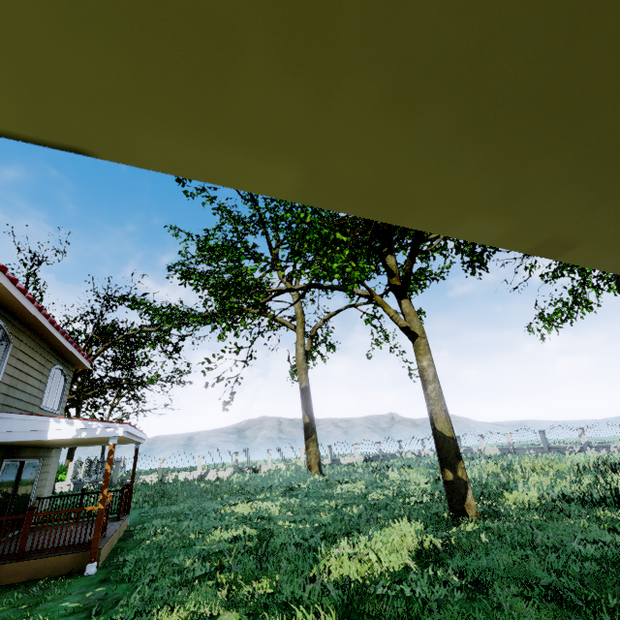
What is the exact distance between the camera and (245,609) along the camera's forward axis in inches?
191

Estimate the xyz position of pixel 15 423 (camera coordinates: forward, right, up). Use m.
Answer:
(7.48, -7.10, -2.75)

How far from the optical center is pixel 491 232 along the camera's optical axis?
953 millimetres

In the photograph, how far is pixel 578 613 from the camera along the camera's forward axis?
4207 mm

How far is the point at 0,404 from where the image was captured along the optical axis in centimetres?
823

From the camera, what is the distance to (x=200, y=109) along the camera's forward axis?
55 centimetres

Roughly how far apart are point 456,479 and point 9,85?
38.2 feet

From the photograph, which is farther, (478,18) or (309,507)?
(309,507)

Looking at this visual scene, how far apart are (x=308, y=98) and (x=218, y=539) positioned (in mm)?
11277

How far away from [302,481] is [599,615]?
18055mm

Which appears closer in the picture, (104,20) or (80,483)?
(104,20)

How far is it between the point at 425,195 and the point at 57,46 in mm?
749

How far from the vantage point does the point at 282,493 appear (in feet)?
56.5

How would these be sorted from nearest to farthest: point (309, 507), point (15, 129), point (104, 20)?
point (104, 20), point (15, 129), point (309, 507)

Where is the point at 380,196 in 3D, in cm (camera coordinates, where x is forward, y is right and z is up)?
(78, 18, 29)

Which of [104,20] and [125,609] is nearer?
[104,20]

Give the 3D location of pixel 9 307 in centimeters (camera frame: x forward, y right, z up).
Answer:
(802, -779, 6)

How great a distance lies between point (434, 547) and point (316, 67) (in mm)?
8858

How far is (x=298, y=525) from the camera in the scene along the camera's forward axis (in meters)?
9.88

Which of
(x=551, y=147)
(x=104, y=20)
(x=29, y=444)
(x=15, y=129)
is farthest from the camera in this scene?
(x=29, y=444)

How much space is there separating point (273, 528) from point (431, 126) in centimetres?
1090

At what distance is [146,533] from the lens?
9859 millimetres

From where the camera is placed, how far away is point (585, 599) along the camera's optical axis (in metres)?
4.23
